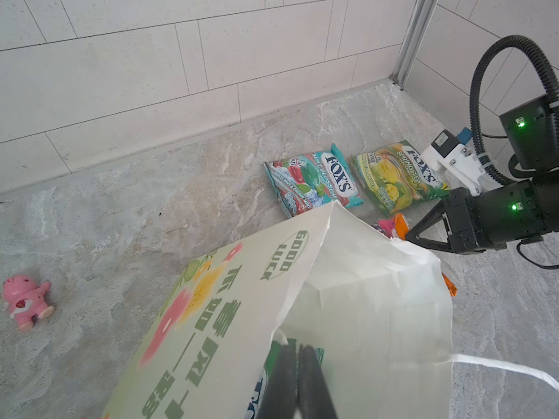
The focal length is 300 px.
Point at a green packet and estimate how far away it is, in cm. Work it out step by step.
Pixel: (392, 173)
Opposite edges: (389, 145), (409, 205)
Size in the image = √((409 − 389)² + (205 − 145)²) = 63 px
Physical size ≈ 12.1 cm
Depth = focal length × physical size / size in the image = 300 × 12.1 / 63 = 57.6 cm
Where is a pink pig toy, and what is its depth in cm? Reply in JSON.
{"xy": [23, 294], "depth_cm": 36.4}
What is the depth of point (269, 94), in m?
0.662
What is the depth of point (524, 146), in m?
0.287
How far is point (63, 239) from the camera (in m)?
0.444
